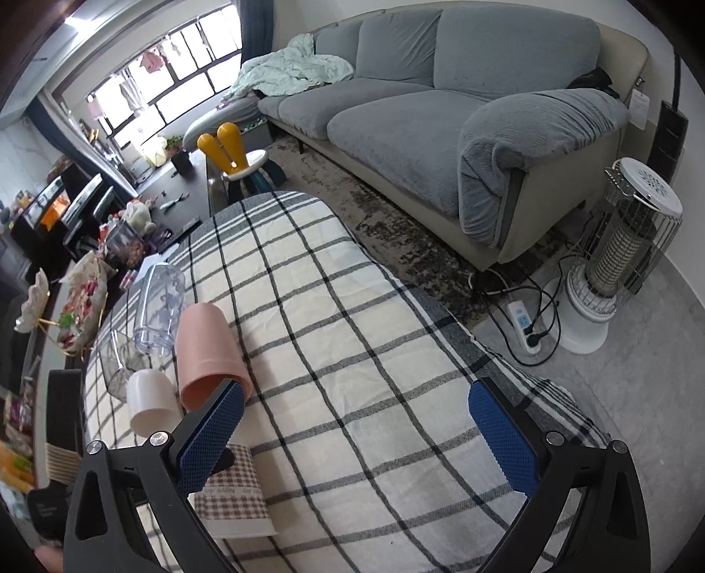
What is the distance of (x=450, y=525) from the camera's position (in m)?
0.144

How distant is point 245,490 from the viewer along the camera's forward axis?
0.164 metres

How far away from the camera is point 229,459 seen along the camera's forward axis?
0.174 meters

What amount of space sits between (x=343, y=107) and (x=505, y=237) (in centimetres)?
90.0

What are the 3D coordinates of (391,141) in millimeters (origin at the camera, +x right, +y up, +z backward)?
(95, 438, -639)

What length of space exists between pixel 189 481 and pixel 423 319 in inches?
9.15

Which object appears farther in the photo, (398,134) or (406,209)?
(406,209)

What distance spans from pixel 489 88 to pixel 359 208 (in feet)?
2.522

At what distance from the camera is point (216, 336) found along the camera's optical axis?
235mm

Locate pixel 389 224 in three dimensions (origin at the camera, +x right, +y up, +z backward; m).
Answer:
(0.129, 0.311, -1.041)

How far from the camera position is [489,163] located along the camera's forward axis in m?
0.352

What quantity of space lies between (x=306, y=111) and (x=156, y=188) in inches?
34.13

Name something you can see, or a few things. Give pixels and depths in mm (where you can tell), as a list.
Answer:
- heater [617, 263]
- grey sofa [440, 110]: 682 mm

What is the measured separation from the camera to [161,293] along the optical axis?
294 millimetres

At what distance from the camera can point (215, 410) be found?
0.266 feet

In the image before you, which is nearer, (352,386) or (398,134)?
(352,386)

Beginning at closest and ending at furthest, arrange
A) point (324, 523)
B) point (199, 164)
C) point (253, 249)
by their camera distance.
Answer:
1. point (324, 523)
2. point (253, 249)
3. point (199, 164)

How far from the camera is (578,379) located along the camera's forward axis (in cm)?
57.5
